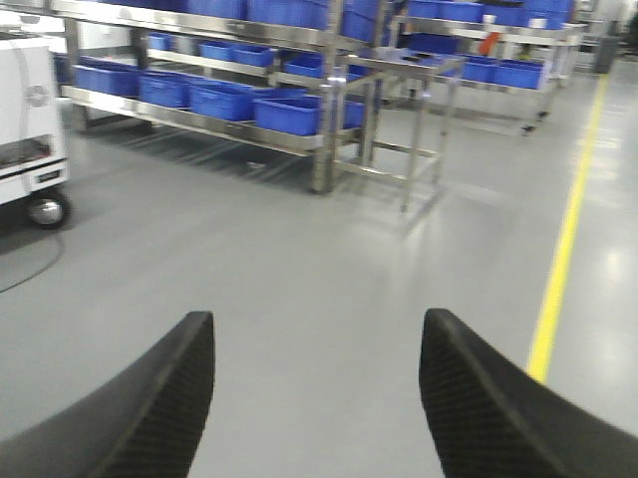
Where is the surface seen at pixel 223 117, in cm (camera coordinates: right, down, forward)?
(-56.8, -64.2, 294.0)

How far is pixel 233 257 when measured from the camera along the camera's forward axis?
2206 mm

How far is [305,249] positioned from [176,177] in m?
1.168

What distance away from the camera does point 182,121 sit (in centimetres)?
304.9

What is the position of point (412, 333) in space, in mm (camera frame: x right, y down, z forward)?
(340, 398, 1803)

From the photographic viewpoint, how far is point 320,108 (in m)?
2.752

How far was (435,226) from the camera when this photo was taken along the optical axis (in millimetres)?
2669

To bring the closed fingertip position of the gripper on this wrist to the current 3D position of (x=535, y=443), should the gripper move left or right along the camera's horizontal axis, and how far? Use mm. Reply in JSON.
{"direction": "right", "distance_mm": 29}

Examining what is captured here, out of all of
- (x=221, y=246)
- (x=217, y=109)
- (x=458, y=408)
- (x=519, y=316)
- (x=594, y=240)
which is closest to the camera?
(x=458, y=408)

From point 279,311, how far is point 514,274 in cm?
111.6

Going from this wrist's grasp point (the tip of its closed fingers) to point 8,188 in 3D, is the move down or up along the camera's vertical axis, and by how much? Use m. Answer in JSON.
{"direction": "up", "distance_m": 0.176}

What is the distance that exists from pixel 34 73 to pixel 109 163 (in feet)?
4.207

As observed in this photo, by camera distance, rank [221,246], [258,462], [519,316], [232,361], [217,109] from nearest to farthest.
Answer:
[258,462] → [232,361] → [519,316] → [221,246] → [217,109]

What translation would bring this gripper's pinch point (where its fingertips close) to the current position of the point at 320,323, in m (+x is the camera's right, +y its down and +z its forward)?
(0.005, 0.335, 1.695)

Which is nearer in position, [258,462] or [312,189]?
[258,462]

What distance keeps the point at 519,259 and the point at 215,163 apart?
6.539 feet

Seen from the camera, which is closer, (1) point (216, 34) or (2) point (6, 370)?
(2) point (6, 370)

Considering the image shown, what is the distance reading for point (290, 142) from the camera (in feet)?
9.061

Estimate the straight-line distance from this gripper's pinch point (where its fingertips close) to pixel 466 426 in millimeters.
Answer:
40

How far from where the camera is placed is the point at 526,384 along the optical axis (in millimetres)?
85

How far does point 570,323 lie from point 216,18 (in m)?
2.290

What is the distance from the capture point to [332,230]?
99.67 inches

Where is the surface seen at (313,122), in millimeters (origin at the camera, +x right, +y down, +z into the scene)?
(-31, -564, 2731)

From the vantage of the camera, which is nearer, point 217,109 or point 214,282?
point 214,282

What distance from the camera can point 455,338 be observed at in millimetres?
101

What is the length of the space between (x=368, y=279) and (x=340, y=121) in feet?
3.588

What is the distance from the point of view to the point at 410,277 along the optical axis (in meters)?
2.159
